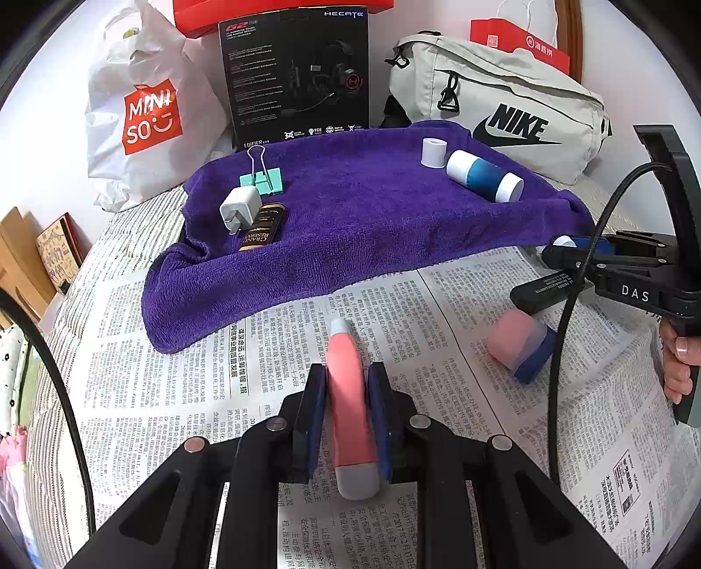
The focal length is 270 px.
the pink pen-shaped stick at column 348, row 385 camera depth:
11.0 centimetres
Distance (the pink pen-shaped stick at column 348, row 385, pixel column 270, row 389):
4.1 centimetres
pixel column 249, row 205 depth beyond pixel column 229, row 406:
7.4 centimetres
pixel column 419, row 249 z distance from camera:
15.9 centimetres
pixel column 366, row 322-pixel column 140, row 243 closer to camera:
Pixel column 366, row 322
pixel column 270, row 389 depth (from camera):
12.4 centimetres
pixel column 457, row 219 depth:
15.3 centimetres
